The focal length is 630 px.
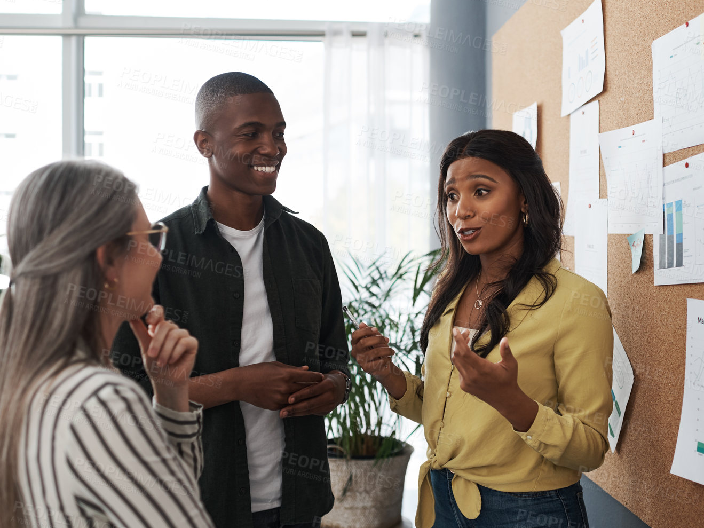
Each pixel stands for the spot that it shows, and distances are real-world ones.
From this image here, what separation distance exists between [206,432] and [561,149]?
1.37 metres

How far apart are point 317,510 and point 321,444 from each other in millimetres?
151

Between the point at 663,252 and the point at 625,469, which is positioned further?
the point at 625,469

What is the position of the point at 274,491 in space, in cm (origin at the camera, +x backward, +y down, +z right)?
(-138, 49, -17)

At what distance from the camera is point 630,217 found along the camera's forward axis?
1.51 metres

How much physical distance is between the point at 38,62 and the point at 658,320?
3.72m

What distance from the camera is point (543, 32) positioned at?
215cm

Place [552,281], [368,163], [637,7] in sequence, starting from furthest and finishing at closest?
[368,163] → [637,7] → [552,281]

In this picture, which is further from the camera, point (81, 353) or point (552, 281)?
point (552, 281)

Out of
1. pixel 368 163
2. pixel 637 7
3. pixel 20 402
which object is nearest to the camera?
pixel 20 402

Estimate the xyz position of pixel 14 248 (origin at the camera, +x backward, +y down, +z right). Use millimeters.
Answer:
(-887, -21, -454)

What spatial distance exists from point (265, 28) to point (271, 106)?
2.53 metres

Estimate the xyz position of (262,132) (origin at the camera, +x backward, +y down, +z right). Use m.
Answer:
(-1.49, -0.31, -0.21)

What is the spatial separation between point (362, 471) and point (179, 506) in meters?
1.96

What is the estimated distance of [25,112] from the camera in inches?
149

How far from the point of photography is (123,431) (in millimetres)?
777

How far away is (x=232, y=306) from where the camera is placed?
142 centimetres

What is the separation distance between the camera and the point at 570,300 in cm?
120

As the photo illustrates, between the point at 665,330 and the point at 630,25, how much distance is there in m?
0.75

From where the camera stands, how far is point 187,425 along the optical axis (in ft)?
3.44

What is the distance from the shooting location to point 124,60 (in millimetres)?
3839

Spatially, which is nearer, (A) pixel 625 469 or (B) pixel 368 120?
(A) pixel 625 469

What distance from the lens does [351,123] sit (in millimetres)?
3681
